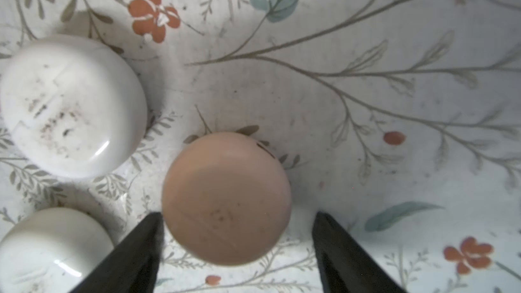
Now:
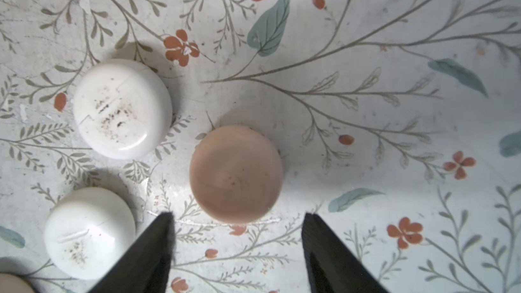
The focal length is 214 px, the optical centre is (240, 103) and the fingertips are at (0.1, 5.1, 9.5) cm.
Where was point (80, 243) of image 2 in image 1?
[40, 284]
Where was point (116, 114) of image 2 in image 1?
[59, 118]
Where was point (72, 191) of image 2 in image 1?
[34, 211]
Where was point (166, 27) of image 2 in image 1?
out of view
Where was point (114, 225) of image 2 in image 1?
[83, 259]
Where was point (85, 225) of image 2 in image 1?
[42, 262]
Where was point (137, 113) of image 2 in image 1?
[89, 116]
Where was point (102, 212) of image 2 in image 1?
[66, 245]
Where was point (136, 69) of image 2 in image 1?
[85, 50]
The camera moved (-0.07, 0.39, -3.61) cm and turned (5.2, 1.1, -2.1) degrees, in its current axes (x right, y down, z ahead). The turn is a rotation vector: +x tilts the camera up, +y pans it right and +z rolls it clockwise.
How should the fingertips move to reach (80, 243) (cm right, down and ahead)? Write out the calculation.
Same point in image 1: (40, 284)
Lens distortion: small
Without the rotation = (40, 284) rotated by (-5.2, -1.1, 2.1) degrees = (6, 316)
Shift in x = 6 − 80 = -74 px
Pixels from centre = 6 − 240 = -234 px
Depth = (focal length × move right − pixels from centre × move ahead) ÷ shift = (214 × (-0.07) − (-234) × (-3.61)) ÷ (-74) = (-14.98 − 844.74) ÷ (-74) = -859.72 ÷ (-74) = 11.6 cm
Right of the camera ≈ -8.6 cm
Down from the camera ≈ 7.1 cm
From the fingertips = (right, down, depth) − fingertips = (-8.6, 7.1, 11.6) − (0.1, 5.1, 9.5) = (-8.7, 2.0, 2.1) cm
Between the fingers? no
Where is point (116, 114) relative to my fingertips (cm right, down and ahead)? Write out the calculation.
Same point in image 1: (59, 118)
Lens distortion: small
Without the rotation = (59, 118) rotated by (-5.2, -1.1, 2.1) degrees = (49, 131)
Shift in x = 49 − 116 = -67 px
Pixels from centre = 49 − 240 = -191 px
Depth = (focal length × move right − pixels from centre × move ahead) ÷ shift = (214 × (-0.07) − (-191) × (-3.61)) ÷ (-67) = (-14.98 − 689.51) ÷ (-67) = -704.49 ÷ (-67) = 10.5 cm
Right of the camera = (x − centre x) × depth ÷ focal length = (116 − 240) × 10.5 ÷ 214 = -6.1 cm
Down from the camera = (y − centre y) × depth ÷ focal length = (114 − 103) × 10.5 ÷ 214 = 0.5 cm
From the fingertips = (right, down, depth) − fingertips = (-6.1, 0.5, 10.5) − (0.1, 5.1, 9.5) = (-6.2, -4.6, 1.0) cm
Between the fingers? no
